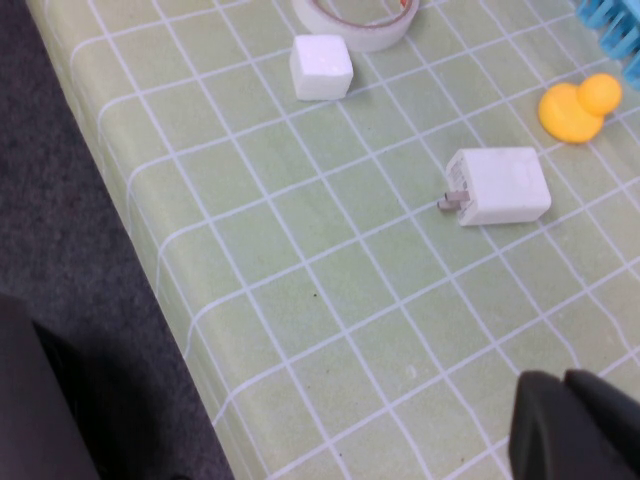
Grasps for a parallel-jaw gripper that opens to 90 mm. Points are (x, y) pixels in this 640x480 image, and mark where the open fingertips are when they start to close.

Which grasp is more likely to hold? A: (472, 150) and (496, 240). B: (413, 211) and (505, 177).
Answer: A

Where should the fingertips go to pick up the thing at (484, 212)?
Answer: [[450, 146], [519, 239]]

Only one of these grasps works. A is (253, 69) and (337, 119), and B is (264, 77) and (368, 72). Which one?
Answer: B

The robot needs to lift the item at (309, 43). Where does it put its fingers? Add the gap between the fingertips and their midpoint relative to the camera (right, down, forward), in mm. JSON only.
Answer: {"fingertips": [[275, 77], [357, 72]], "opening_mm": 57, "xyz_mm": [3, -114, 401]}

